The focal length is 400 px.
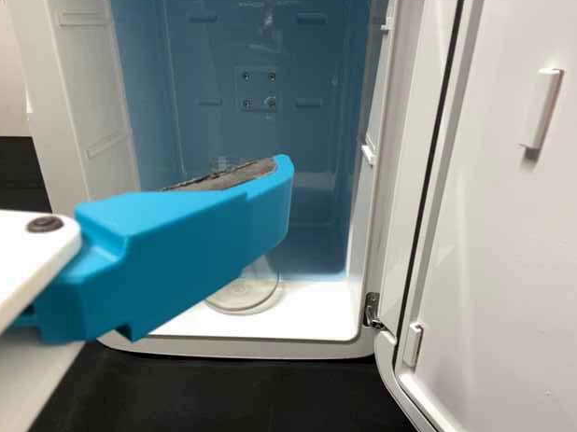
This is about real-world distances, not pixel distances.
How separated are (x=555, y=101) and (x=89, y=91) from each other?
30.0cm

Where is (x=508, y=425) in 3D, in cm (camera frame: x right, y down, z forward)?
(12.2, 11.7, 22.8)

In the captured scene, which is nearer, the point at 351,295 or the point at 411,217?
the point at 411,217

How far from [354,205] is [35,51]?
0.888ft

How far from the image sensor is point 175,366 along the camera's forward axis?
36.5cm

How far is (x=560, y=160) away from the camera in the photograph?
0.180 m

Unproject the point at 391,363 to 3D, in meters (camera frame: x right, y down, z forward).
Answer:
(0.080, 0.115, 0.318)

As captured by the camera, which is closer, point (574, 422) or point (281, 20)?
point (574, 422)

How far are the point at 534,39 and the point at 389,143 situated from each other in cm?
10.6

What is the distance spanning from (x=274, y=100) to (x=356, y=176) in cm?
15.8

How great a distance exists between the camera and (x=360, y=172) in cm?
34.6

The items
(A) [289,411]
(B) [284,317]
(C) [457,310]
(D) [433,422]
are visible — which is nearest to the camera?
(C) [457,310]

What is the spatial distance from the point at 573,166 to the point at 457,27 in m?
0.093

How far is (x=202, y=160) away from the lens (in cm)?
49.0

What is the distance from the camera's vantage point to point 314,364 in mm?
366

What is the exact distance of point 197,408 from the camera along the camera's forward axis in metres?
0.329

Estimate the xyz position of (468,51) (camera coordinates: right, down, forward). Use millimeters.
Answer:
(93, -85, 213)

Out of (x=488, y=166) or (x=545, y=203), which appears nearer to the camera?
(x=545, y=203)

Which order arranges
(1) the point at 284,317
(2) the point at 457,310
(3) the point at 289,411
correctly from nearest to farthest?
1. (2) the point at 457,310
2. (3) the point at 289,411
3. (1) the point at 284,317

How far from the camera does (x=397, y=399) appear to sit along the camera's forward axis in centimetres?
32.1

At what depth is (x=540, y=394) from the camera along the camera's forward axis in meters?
0.206

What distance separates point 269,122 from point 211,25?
116 mm

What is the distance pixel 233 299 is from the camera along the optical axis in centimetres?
40.6
